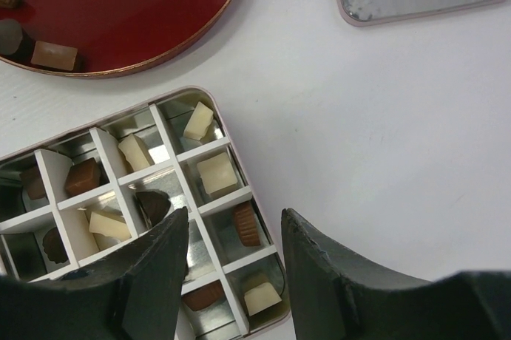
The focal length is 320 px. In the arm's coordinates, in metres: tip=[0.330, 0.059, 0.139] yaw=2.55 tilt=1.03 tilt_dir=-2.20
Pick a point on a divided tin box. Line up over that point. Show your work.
Divided tin box: at (224, 262)
Going straight down, the gripper lands at: (227, 219)
Gap right in the image: about -0.002 m
Gap up in the image: about -0.033 m
Image right, in the arm's axes = (cos(yaw), sin(yaw)) = (cos(2.55), sin(2.55)) = (-0.830, 0.558)
Image up, in the arm's axes = (-sin(yaw), cos(yaw)) = (-0.558, -0.830)
Move = gap right * image right + gap up * image up = -0.002 * (-0.830, 0.558) + (-0.033) * (-0.558, -0.830) = (0.020, 0.026) m
Target = tip + move = (0.330, 0.059) + (0.020, 0.026) = (0.350, 0.085) m
Length of the move = sqrt(0.020^2 + 0.026^2) = 0.033 m
Already lined up (within 0.02 m)? 0.033 >= 0.02, so no
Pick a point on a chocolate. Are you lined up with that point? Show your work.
Chocolate: at (30, 179)
Going straight down, the gripper lands at: (227, 219)
Gap right in the image: about -0.155 m
Gap up in the image: about 0.030 m
Image right, in the arm's axes = (cos(yaw), sin(yaw)) = (cos(2.55), sin(2.55)) = (-0.830, 0.558)
Image up, in the arm's axes = (-sin(yaw), cos(yaw)) = (-0.558, -0.830)
Move = gap right * image right + gap up * image up = -0.155 * (-0.830, 0.558) + 0.030 * (-0.558, -0.830) = (0.112, -0.111) m
Target = tip + move = (0.330, 0.059) + (0.112, -0.111) = (0.442, -0.052) m
Length of the move = sqrt(0.112^2 + (-0.111)^2) = 0.158 m
Lined up (within 0.02 m)? 0.158 >= 0.02, so no
